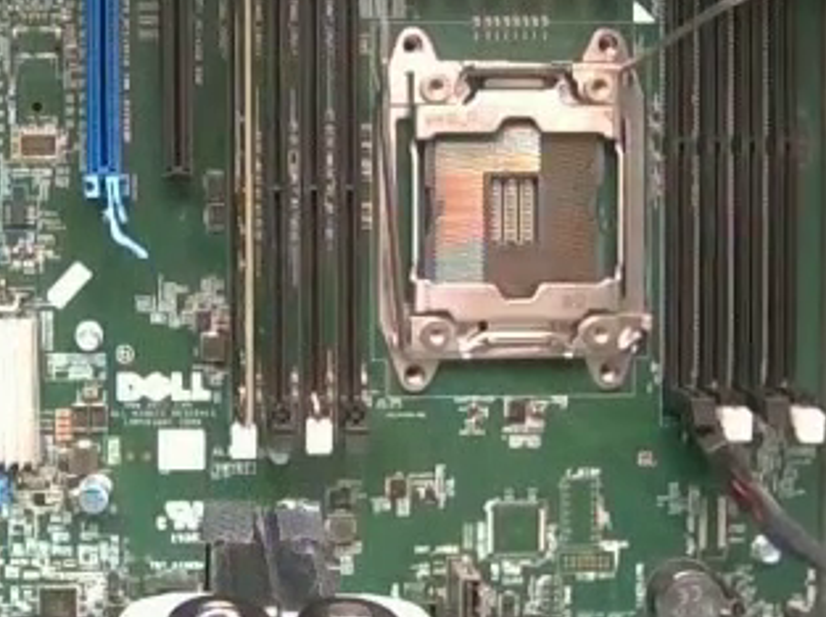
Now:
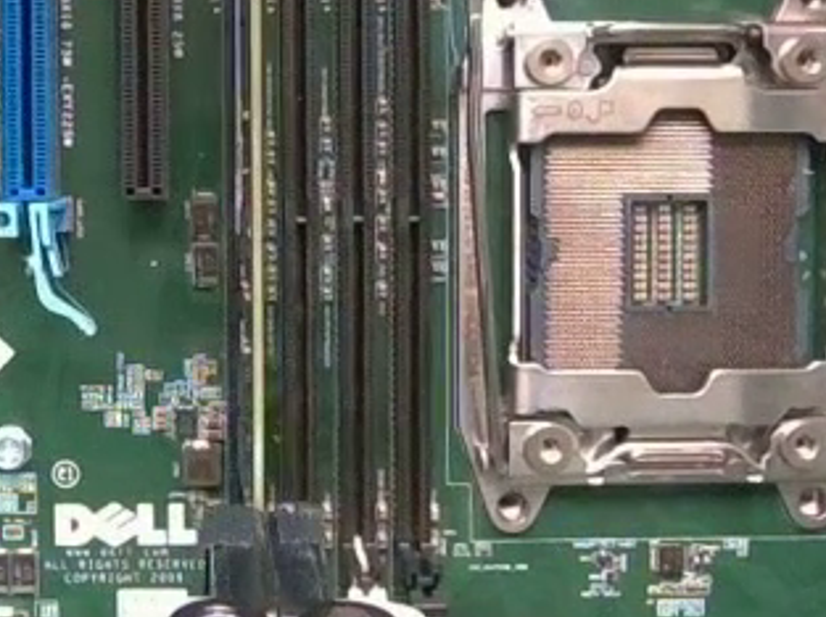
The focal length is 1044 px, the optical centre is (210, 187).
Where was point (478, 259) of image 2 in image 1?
[391, 214]
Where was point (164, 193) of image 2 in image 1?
[190, 171]
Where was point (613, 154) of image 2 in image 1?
[477, 146]
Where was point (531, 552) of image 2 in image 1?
[427, 405]
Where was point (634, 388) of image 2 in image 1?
[491, 296]
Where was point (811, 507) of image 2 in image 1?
[608, 375]
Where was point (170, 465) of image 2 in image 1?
[192, 348]
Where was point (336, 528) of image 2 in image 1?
[300, 388]
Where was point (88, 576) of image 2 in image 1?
[139, 421]
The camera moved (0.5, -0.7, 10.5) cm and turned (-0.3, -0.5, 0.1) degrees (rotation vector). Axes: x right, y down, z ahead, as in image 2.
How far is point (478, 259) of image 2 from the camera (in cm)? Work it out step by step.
Same point in image 1: (391, 214)
Lens distortion: small
With the camera's turn undone = (391, 214) rotated by (0.3, 0.5, -0.1) degrees = (400, 208)
Shift in x = 400 − 478 = -78 px
Pixels from centre = 400 − 210 = 190 px
Depth = (focal length × move right − pixels from centre × move ahead) / shift = (1044 × 0.5 − 190 × 10.5) / (-78) = (522 − 1995) / (-78) = -1473 / (-78) = 18.9 cm
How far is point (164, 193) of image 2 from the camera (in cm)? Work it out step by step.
Same point in image 1: (190, 171)
Lens distortion: small
With the camera's turn undone = (190, 171) rotated by (0.3, 0.5, -0.1) degrees = (199, 166)
Shift in x = 199 − 164 = 35 px
Pixels from centre = 199 − 210 = -11 px
Depth = (focal length × move right − pixels from centre × move ahead) / shift = (1044 × 0.5 − (-11) × 10.5) / 35 = (522 − (-115.5)) / 35 = 637.5 / 35 = 18.2 cm
